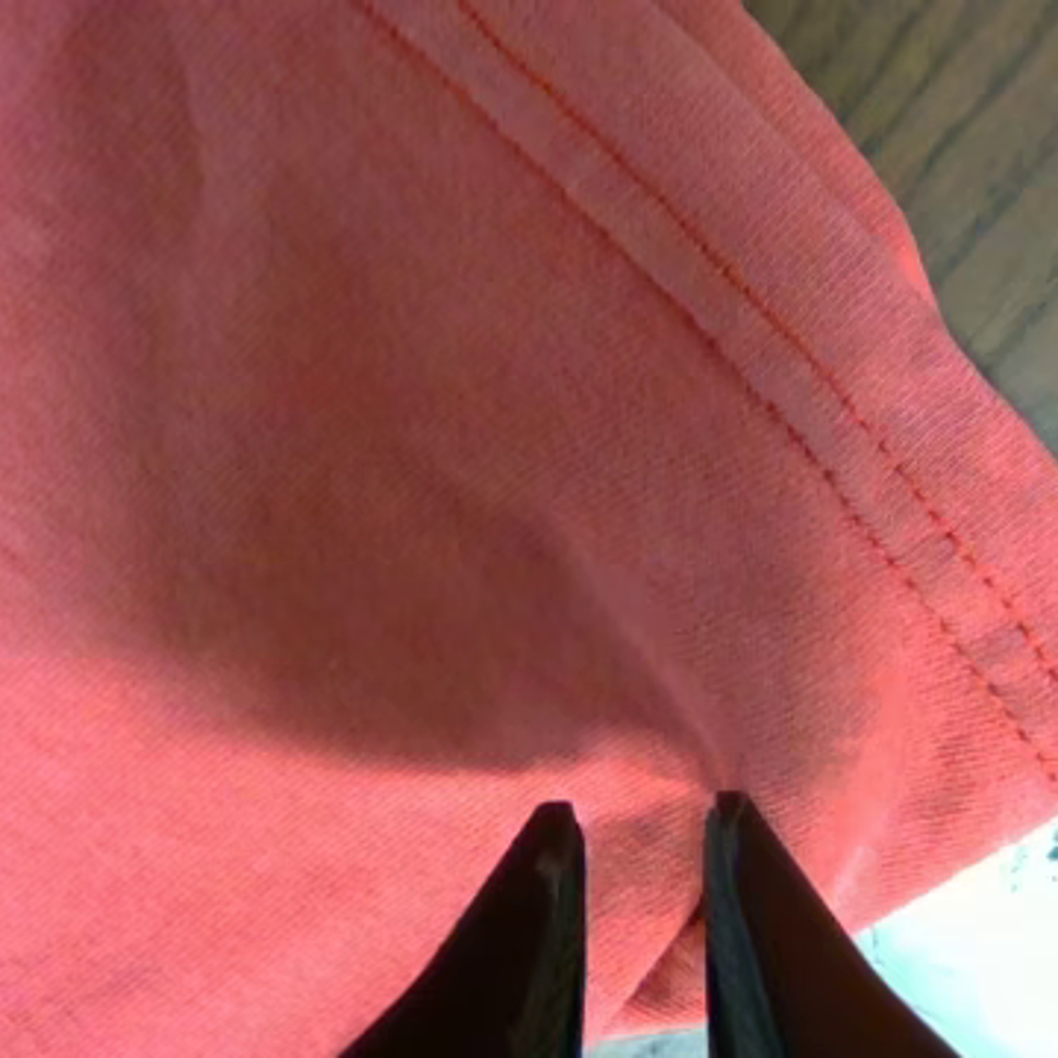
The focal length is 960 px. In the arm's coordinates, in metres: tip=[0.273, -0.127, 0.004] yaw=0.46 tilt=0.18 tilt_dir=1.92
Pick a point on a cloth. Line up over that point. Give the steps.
Cloth: pixel (374, 465)
Where the gripper would land: (634, 800)
Gap right in the picture ≈ -0.027 m
Gap up in the picture ≈ 0.039 m
Picture right, in the arm's axes = (cos(yaw), sin(yaw)) = (cos(0.46), sin(0.46)) = (0.896, 0.444)
Picture up, in the arm's axes = (-sin(yaw), cos(yaw)) = (-0.444, 0.896)
Move = gap right × picture right + gap up × picture up = -0.027 × (0.896, 0.444) + 0.039 × (-0.444, 0.896) = (-0.042, 0.023) m
Target = tip + move = (0.273, -0.127) + (-0.042, 0.023) = (0.231, -0.104) m
Length of the move = √((-0.042)² + 0.023²) = 0.048 m
Lined up before moving (within 0.02 m)? 0.048 ≥ 0.02, so no
